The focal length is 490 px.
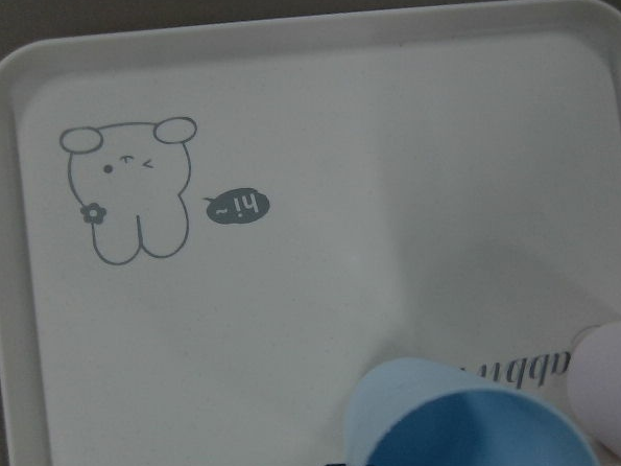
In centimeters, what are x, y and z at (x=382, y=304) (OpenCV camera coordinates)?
(3.3, 3.3, 22.5)

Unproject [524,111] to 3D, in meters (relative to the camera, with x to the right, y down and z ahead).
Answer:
(0.105, -0.060, 0.237)

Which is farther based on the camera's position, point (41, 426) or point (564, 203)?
point (564, 203)

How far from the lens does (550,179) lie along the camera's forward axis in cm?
23.6

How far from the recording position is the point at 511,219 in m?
0.233

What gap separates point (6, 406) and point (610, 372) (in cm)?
25.2

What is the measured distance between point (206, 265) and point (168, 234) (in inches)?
0.86

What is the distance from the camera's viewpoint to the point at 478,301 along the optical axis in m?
0.229

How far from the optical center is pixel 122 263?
0.217 metres

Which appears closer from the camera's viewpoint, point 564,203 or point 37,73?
point 37,73

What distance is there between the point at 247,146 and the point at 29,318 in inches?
4.75

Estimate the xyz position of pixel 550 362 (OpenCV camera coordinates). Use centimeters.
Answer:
(11.5, 6.2, 23.0)

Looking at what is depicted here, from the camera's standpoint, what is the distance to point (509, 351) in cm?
22.9

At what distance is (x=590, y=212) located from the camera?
23.7 cm

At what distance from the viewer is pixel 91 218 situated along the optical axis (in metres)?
0.217

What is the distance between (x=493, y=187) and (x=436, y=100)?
5.0cm

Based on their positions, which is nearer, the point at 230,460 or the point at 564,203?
the point at 230,460

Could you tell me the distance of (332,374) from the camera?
0.222 meters

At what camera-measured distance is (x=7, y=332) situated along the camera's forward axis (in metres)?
0.205

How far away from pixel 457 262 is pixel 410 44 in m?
0.107

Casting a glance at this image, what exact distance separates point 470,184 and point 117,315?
17.3 cm
